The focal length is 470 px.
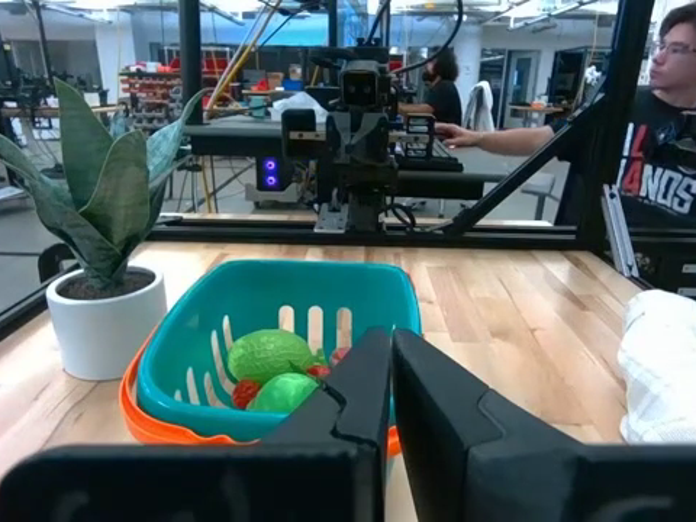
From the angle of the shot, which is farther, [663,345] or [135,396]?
[663,345]

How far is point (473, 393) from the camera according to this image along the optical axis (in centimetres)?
7.2

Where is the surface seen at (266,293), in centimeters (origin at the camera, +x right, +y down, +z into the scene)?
(-7.8, 3.1, 44.8)

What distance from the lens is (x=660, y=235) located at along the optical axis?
78.1 cm

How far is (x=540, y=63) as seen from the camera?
4.297m

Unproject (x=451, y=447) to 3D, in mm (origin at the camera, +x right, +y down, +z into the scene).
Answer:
(14, 25, 63)

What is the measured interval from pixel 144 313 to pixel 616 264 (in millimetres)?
662

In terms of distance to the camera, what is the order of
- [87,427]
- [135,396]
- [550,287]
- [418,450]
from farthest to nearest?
[550,287] > [87,427] > [135,396] > [418,450]

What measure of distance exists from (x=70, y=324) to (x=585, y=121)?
74.7 cm

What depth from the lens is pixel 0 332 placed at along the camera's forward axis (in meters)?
0.490

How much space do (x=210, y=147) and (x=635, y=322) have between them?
0.942 meters

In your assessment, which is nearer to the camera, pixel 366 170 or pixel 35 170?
pixel 35 170

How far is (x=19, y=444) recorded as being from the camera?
1.179ft

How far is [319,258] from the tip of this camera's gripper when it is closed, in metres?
0.634

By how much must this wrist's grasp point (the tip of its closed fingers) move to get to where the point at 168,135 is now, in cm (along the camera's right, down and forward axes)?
(-16.7, -13.0, 30.1)

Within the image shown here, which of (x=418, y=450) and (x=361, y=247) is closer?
(x=418, y=450)

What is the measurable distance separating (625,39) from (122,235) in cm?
71.8

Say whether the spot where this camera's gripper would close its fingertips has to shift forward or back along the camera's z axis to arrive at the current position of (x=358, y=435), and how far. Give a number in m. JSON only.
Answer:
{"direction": "back", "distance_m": 0.050}

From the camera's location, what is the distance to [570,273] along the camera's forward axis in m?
0.708

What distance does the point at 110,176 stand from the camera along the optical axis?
37.0 cm

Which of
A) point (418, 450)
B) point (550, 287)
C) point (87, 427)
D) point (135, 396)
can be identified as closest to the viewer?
point (418, 450)

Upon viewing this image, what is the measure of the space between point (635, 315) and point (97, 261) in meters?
0.516

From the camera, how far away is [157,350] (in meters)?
0.303

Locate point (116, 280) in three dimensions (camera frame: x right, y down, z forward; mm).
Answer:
(-221, 19, 445)

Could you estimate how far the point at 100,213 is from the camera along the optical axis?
1.283 ft

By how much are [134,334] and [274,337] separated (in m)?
0.131

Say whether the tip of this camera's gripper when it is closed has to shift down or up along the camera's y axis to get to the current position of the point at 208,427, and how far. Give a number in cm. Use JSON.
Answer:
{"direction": "down", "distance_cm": 7.0}
